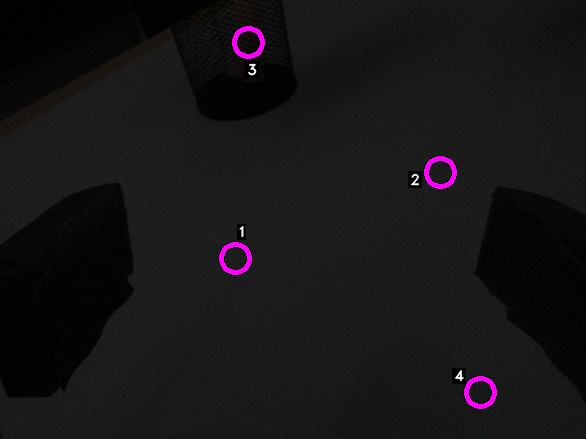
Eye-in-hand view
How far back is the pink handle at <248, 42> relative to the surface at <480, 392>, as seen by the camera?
0.135 metres.

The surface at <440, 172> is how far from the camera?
0.220 metres.

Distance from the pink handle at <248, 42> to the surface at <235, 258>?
0.159 metres.

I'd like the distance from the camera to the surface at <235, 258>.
0.198 metres.

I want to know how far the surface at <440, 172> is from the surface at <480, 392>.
0.120 metres.

